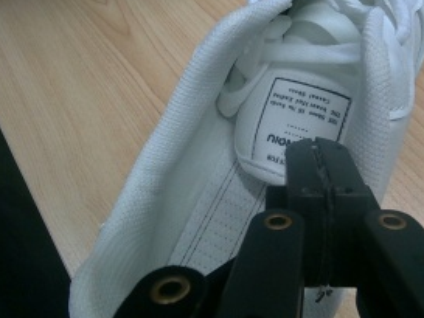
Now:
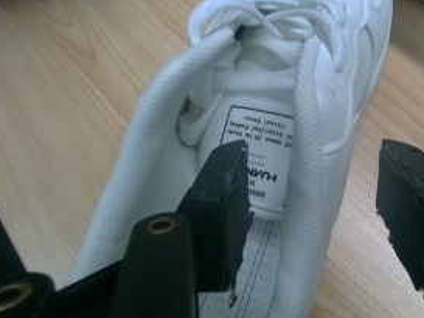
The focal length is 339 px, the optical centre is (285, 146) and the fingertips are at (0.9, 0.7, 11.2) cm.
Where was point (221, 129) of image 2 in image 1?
[263, 100]
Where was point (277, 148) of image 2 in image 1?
[320, 122]
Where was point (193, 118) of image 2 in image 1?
[233, 88]
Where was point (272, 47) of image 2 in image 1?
[322, 24]
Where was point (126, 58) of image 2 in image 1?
[161, 38]
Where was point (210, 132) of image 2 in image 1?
[251, 103]
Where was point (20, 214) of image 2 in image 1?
[49, 185]
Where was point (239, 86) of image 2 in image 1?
[288, 57]
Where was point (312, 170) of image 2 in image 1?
[378, 135]
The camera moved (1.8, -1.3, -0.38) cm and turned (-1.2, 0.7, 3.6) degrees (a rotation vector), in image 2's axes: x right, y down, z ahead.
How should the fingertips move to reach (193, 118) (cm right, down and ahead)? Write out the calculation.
Same point in image 1: (233, 88)
Lens distortion: small
Without the rotation = (233, 88) rotated by (1.2, -0.7, -3.6) degrees = (225, 84)
Shift in y = 84 - 118 = -34 px
Pixels from centre = 84 - 146 = -62 px
Depth = (focal length * move down - pixels from centre * move ahead) / shift = (339 * (-1.3) - (-62) * (-0.38)) / (-34) = (-440.7 - 23.56) / (-34) = -464.26 / (-34) = 13.7 cm
Right of the camera = (x - centre x) * depth / focal length = (193 - 285) * 13.7 / 339 = -3.7 cm
Down from the camera = (y - centre y) * depth / focal length = (118 - 146) * 13.7 / 339 = -1.1 cm
From the fingertips = (right, down, depth) - fingertips = (-3.7, -1.1, 13.7) - (0.9, 0.7, 11.2) = (-4.6, -1.8, 2.5) cm
Is that point where the fingertips would close? no
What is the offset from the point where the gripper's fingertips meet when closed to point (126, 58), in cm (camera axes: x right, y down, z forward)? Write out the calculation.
Same point in image 1: (161, 38)
Lens distortion: small
Without the rotation = (161, 38) rotated by (1.2, -0.7, -3.6) degrees = (149, 38)
Shift in x = 149 - 126 = 23 px
Pixels from centre = 149 - 285 = -136 px
Depth = (focal length * move right - pixels from centre * move ahead) / shift = (339 * 1.8 - (-136) * (-0.38)) / 23 = (610.2 - 51.68) / 23 = 558.52 / 23 = 24.3 cm
Right of the camera = (x - centre x) * depth / focal length = (126 - 285) * 24.3 / 339 = -11.4 cm
Down from the camera = (y - centre y) * depth / focal length = (58 - 146) * 24.3 / 339 = -6.3 cm
From the fingertips = (right, down, depth) - fingertips = (-11.4, -6.3, 24.3) - (0.9, 0.7, 11.2) = (-12.3, -7.0, 13.1) cm
Is that point where the fingertips would close? no
